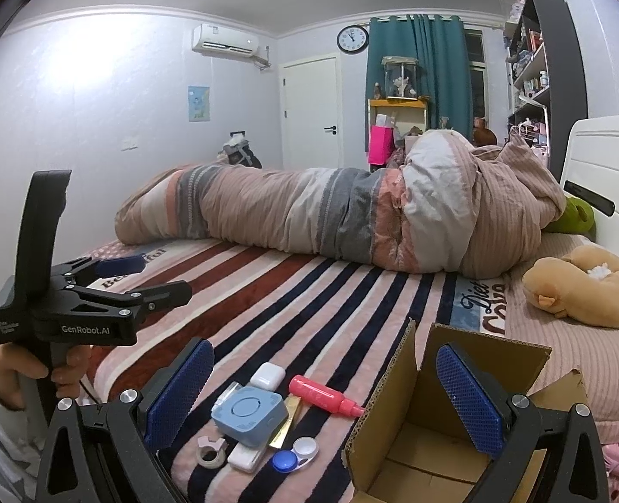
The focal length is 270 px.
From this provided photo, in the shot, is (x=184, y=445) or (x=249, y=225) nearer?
(x=184, y=445)

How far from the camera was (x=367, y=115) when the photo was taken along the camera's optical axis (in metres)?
2.78

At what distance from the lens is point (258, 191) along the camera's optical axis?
2.542ft

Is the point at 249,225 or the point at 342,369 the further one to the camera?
the point at 249,225

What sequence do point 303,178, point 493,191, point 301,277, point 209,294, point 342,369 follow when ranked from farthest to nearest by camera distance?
point 303,178 > point 301,277 > point 209,294 > point 493,191 > point 342,369

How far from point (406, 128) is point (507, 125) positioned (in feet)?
3.88

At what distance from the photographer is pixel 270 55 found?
2.98m

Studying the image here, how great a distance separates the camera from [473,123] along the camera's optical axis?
223.6cm

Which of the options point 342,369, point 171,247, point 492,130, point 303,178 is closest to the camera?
point 342,369

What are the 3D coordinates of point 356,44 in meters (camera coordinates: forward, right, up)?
(2.501, 0.538, 2.578)

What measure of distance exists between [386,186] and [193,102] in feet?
8.65

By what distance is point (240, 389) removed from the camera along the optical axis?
0.34 meters

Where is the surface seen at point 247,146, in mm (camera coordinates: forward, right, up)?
(2589, -660, 1103)

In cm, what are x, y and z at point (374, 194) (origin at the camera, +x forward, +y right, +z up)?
(65.6, 16.5, 14.7)

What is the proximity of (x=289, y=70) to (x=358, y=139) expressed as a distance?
148.4cm

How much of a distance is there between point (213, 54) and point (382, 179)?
2960mm

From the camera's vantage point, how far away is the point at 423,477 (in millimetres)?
204

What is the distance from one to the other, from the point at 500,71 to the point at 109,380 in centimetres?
357.6

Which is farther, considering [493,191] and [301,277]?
[301,277]

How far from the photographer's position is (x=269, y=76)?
3.11 m

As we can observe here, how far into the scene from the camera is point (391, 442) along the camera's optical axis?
0.24 meters

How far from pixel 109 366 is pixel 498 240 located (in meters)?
0.89

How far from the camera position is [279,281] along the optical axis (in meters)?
0.67
